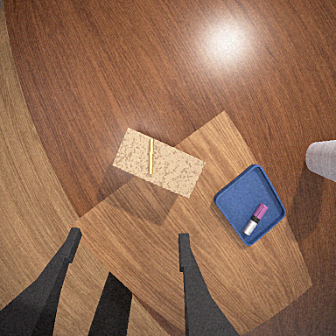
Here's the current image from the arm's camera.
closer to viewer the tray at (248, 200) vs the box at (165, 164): The box
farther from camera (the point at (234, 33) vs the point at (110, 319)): The point at (110, 319)
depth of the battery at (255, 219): 10.3 in
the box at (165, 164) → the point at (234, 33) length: 8.9 in
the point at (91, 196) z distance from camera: 10.3 in
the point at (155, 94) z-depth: 9.7 in
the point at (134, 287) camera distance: 11.2 in
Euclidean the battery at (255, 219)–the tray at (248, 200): 1.1 in
